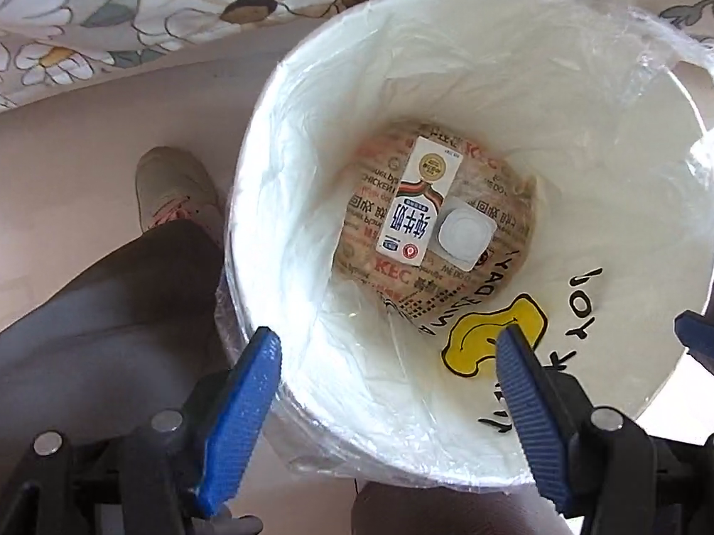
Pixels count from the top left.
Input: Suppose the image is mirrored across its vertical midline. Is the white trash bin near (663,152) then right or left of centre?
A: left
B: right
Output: A
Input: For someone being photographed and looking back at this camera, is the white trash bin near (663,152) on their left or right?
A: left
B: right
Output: A
